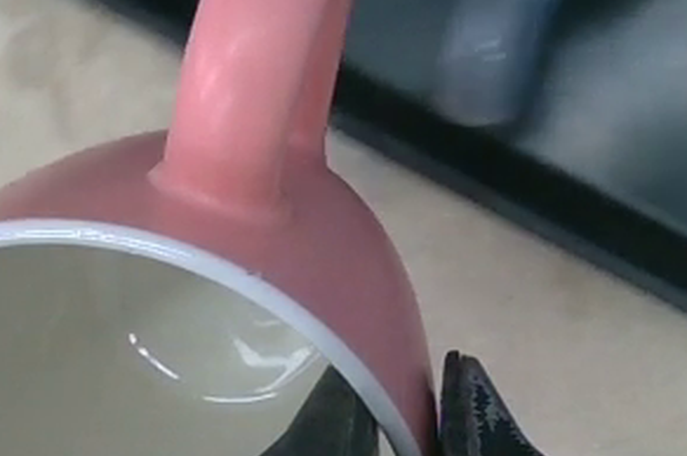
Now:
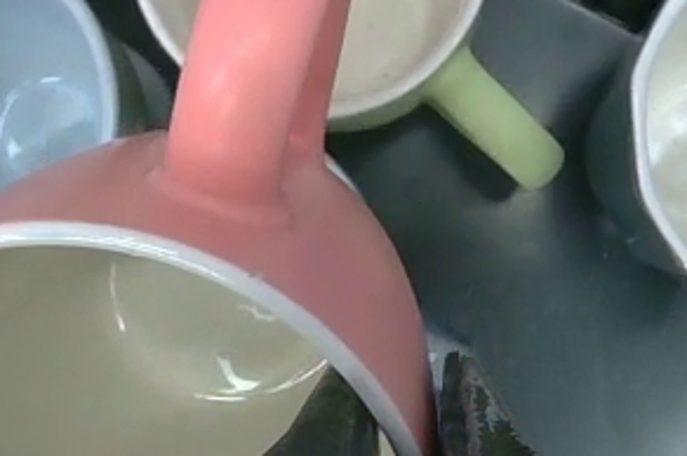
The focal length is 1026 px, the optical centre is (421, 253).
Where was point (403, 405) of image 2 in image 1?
on the gripper
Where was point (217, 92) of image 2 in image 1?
moved
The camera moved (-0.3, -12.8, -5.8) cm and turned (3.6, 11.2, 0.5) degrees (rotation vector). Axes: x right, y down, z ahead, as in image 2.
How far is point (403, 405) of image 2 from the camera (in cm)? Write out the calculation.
In image 1: it moves with the camera, so can't triangulate
Estimated depth ≈ 11.1 cm
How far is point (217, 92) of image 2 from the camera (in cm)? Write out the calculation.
In image 1: it moved, so can't triangulate
Estimated depth ≈ 10.8 cm
